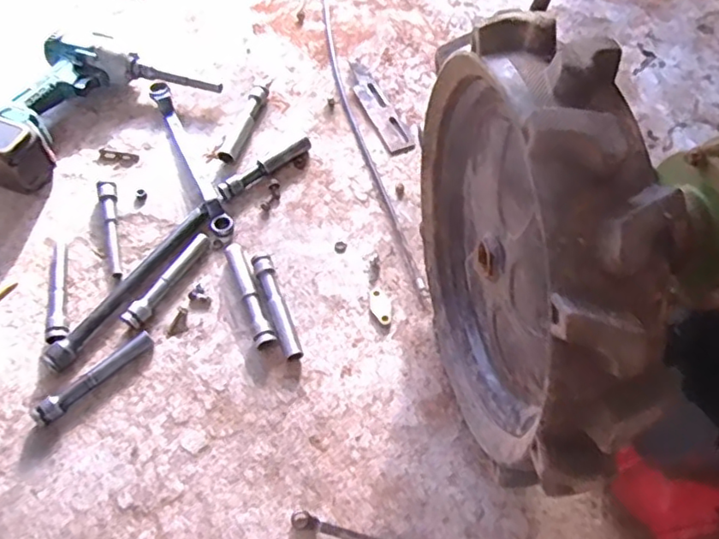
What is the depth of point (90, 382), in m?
0.568
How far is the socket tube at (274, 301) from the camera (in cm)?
62.0
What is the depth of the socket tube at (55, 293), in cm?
63.4
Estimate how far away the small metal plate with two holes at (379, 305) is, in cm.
62.8
